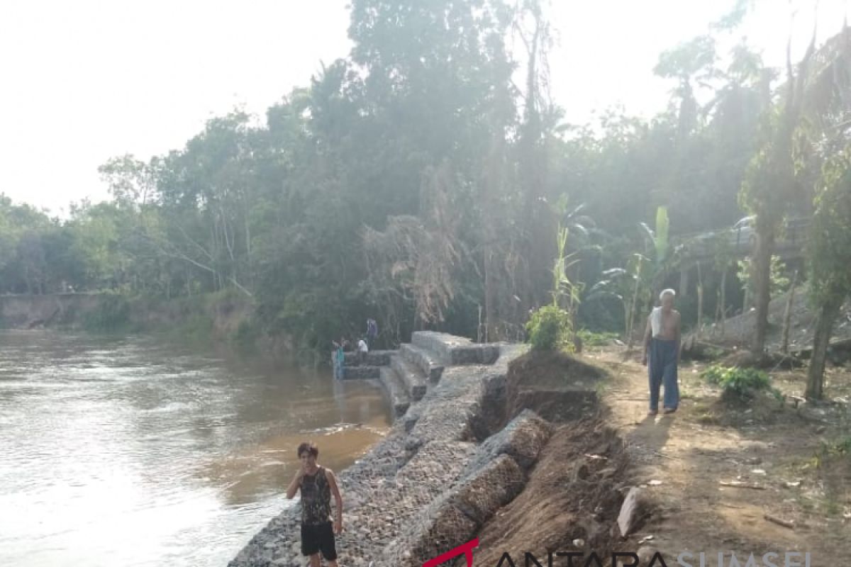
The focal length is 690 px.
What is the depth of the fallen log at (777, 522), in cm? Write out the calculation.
Edges: (763, 517), (795, 526)
Real size ≈ 19.7 cm
Size in the image = √((795 − 763)² + (526 − 517)²) = 33 px
Distance = focal length × real size / size in the image = 690 × 19.7 / 33 = 411.9 cm
